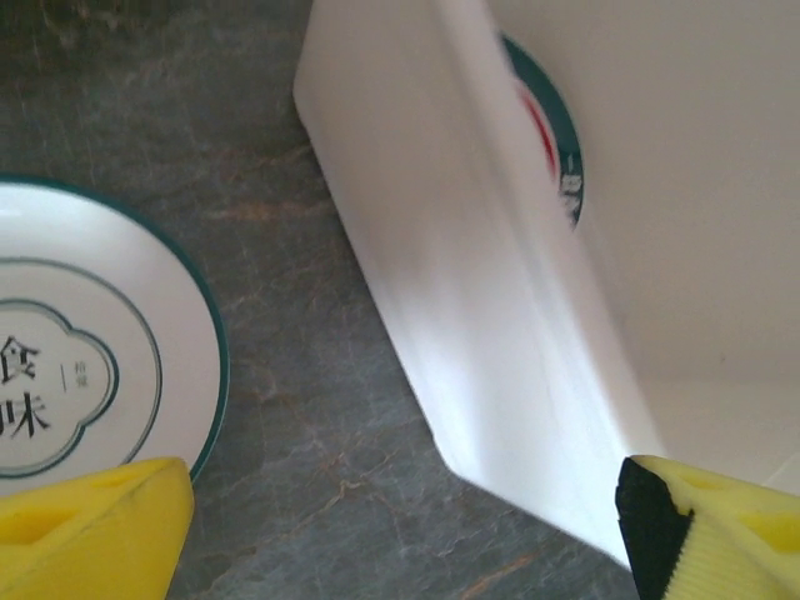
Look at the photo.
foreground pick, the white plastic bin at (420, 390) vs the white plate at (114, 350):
white plate
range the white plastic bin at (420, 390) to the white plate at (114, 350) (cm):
15.9
